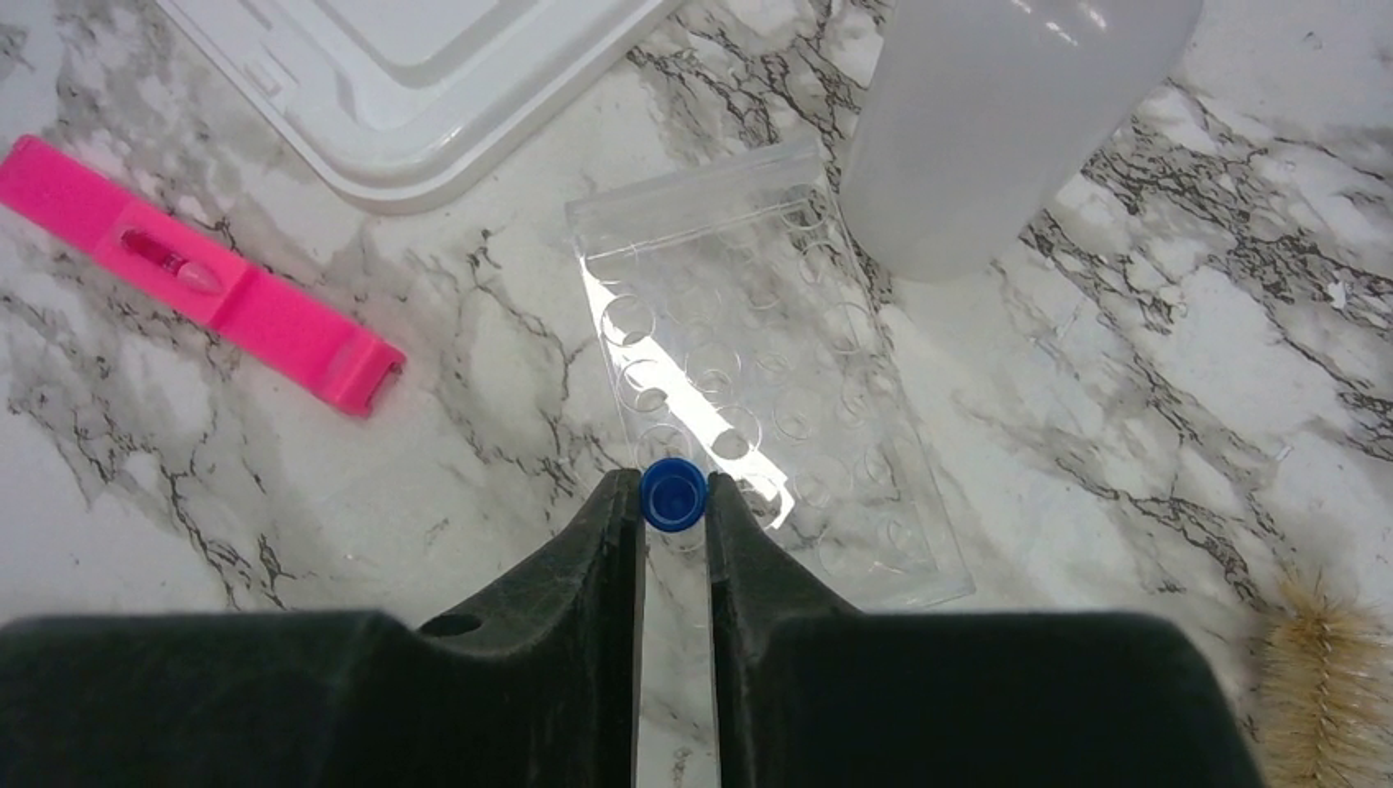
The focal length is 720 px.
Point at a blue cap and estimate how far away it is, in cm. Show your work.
Location: (674, 483)
Endpoints: (674, 458), (674, 532)
Span in the image = 532 − 458 = 74 px
True span ≈ 1.3 cm
Distance = focal length × true span / span in the image = 720 × 1.3 / 74 = 12.6 cm
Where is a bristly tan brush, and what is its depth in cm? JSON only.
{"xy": [1328, 649], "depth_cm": 18.7}
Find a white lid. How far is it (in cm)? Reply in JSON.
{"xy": [403, 89], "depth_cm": 23.5}
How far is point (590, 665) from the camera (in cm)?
7.3
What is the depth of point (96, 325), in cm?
23.4
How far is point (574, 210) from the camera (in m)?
0.237
